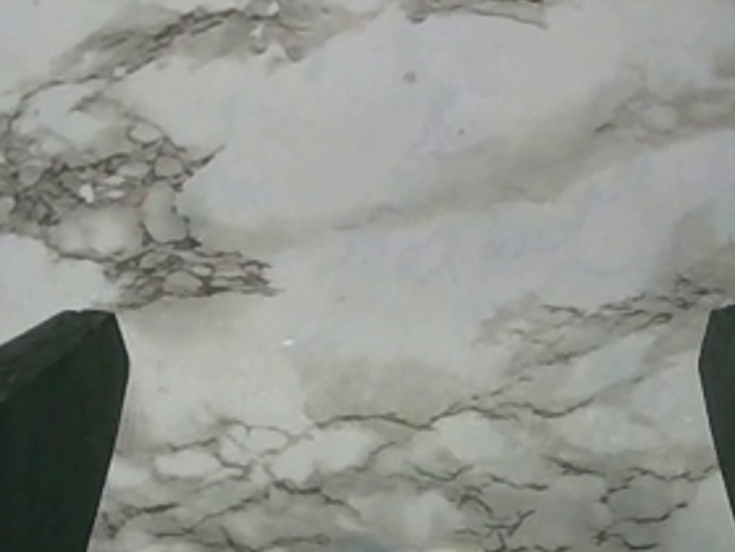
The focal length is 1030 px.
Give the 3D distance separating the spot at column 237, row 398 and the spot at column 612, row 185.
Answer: About 13.5 centimeters
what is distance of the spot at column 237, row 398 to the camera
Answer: About 33.5 centimeters
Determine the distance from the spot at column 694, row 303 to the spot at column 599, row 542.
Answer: About 6.9 centimeters
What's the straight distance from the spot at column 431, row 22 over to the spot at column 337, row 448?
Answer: About 13.9 centimeters
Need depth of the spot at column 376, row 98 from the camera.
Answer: About 33.7 centimeters
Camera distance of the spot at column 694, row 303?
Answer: About 27.7 centimeters
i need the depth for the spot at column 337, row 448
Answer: About 31.5 centimeters
